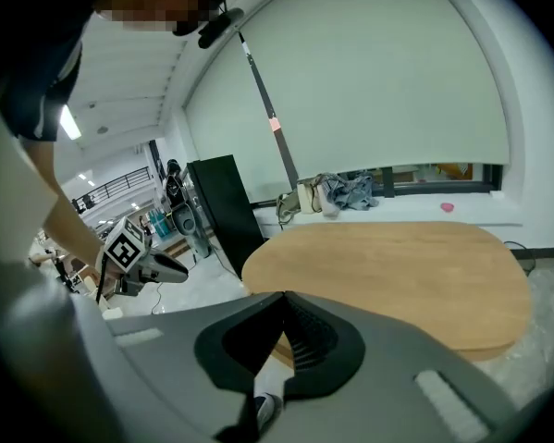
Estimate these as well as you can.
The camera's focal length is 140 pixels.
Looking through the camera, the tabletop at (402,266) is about 28.0 cm away.
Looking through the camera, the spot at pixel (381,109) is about 59.6 cm away.
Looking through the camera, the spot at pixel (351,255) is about 40.5 cm away.
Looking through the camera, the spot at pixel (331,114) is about 81.9 cm away.
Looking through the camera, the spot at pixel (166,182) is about 162.2 cm away.
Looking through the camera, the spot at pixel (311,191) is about 104.1 cm away.
